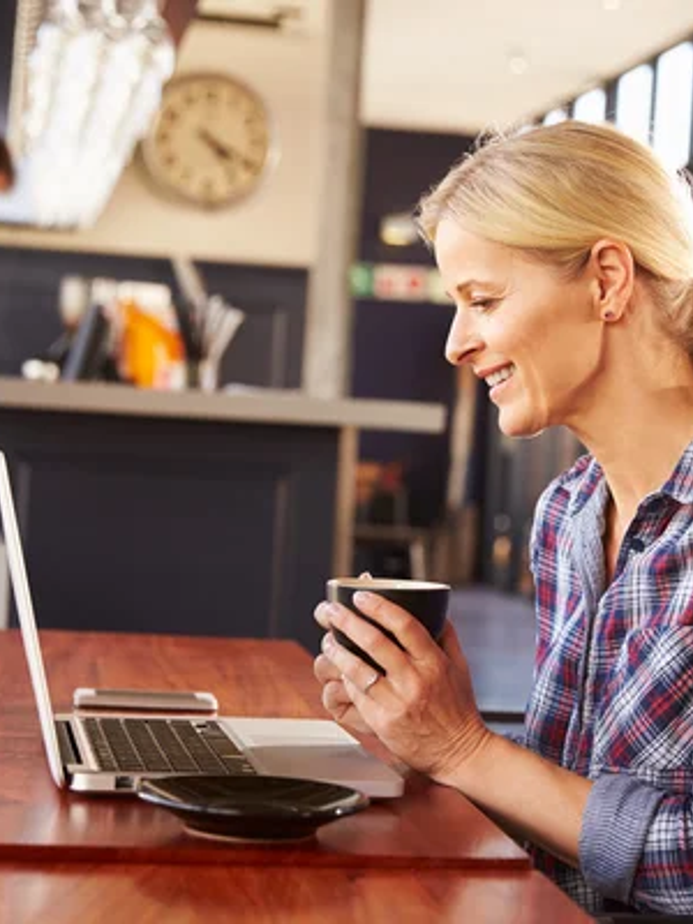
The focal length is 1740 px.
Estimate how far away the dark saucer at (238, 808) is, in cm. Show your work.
Opposite edges: (139, 799), (369, 799)
Actual span: about 13.7 cm
Apparent span = 369 - 139 = 230 px
Distance from the camera = focal length * actual span / apparent span = 1740 * 13.7 / 230 = 103.6 cm
